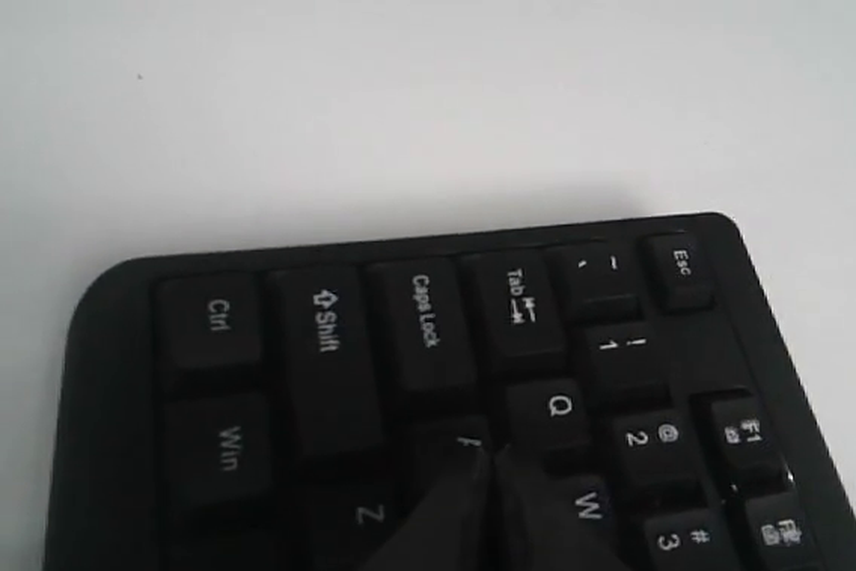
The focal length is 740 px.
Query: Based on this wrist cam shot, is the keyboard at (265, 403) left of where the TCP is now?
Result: Yes
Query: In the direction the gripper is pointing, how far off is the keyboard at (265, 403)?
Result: Around 0.6 in to go.
